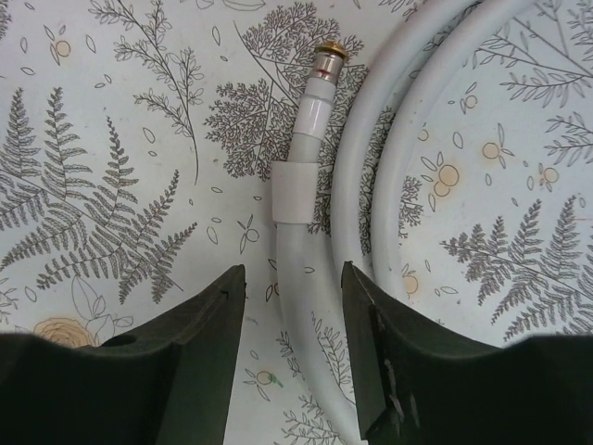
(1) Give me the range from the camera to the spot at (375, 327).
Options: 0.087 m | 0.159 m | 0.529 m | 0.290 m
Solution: 0.087 m
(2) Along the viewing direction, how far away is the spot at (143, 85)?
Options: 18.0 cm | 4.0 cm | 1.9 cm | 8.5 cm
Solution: 18.0 cm
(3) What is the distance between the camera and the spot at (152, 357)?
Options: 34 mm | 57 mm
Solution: 57 mm
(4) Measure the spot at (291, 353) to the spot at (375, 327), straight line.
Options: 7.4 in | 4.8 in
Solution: 4.8 in
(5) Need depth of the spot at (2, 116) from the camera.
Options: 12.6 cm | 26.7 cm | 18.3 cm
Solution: 18.3 cm
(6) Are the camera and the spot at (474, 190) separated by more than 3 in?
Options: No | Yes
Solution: Yes
